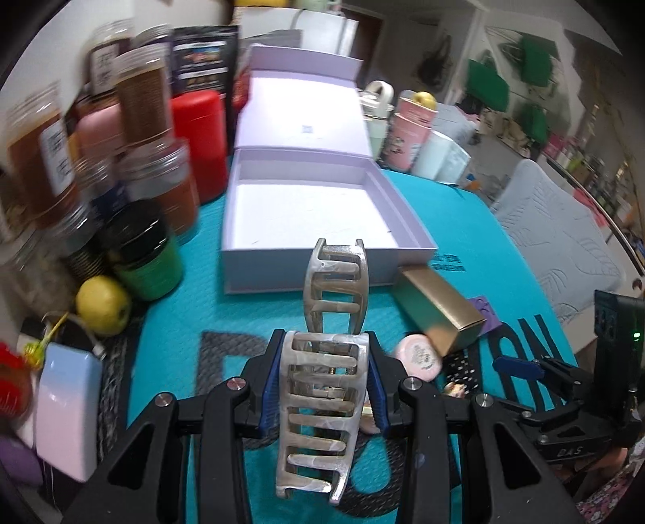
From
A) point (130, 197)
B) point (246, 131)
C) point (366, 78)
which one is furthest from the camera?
point (366, 78)

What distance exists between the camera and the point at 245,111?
33.3 cm

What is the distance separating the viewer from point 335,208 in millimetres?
357

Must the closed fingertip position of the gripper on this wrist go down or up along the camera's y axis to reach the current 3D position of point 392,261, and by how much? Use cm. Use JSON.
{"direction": "up", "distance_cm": 4.7}

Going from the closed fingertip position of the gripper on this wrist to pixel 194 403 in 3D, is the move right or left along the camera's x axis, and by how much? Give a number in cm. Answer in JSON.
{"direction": "left", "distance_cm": 4.3}

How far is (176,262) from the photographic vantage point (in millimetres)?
212

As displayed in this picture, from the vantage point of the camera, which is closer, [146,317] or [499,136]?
[146,317]

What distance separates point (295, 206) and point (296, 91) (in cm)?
24.4

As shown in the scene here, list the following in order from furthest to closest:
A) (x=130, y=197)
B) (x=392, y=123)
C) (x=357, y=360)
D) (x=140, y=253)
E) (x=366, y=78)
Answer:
(x=366, y=78) → (x=392, y=123) → (x=130, y=197) → (x=140, y=253) → (x=357, y=360)

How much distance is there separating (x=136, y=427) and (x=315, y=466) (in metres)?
0.070

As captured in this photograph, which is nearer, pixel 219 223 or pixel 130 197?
pixel 130 197

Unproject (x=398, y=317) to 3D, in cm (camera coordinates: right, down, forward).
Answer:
(8.2, 4.7, 25.4)

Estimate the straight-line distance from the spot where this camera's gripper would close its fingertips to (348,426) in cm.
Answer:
5.4

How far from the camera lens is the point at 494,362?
196mm

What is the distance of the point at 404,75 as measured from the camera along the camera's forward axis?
2.043 meters

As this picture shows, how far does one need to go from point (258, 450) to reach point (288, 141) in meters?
0.390

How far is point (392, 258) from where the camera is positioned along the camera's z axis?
0.805 ft

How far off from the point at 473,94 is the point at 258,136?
1.974 meters

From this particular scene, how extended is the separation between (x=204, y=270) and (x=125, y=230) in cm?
9.9

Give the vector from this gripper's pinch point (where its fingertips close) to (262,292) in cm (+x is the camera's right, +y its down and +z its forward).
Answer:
(-5.8, -1.6, 10.9)

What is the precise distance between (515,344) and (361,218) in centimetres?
29.7

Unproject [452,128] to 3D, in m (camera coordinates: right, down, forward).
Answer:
(0.412, -0.451, 0.598)

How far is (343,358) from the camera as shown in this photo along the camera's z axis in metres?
0.089

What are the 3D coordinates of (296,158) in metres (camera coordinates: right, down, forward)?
(-0.038, -0.180, 0.359)

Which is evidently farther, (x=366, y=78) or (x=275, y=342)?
(x=366, y=78)

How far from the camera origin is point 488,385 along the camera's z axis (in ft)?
0.699

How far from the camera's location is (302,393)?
0.095m
